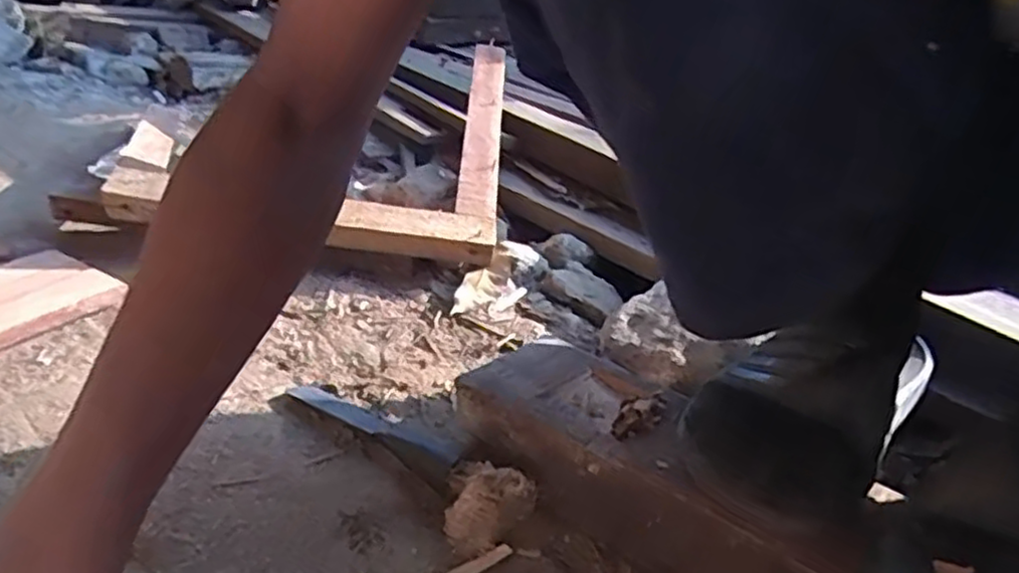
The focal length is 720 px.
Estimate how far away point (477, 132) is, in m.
0.830
